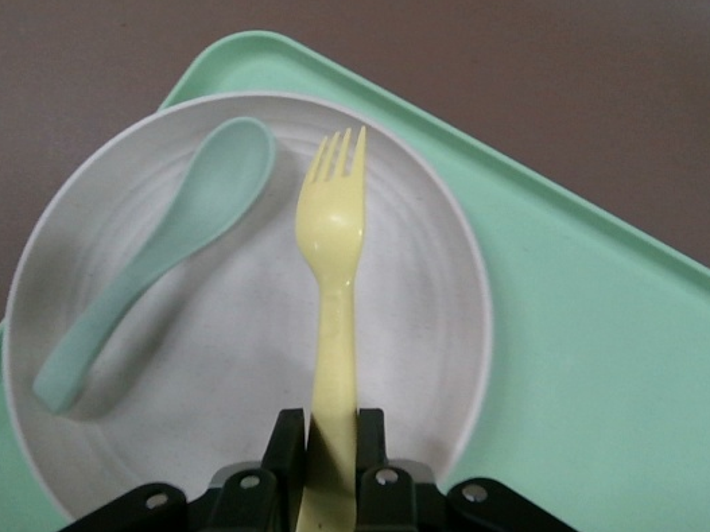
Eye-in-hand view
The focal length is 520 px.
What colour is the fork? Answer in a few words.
Pale yellow
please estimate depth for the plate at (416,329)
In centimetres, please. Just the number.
22.1
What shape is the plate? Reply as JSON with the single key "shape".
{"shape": "round"}
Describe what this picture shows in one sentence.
A black gripper holds a pale yellow fork above a whitish plate with a light blue-green spoon on it, and the plate sits on a mint green tray on a brown surface.
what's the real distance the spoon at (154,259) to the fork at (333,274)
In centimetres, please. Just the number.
9.2
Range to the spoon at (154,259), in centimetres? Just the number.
21.9
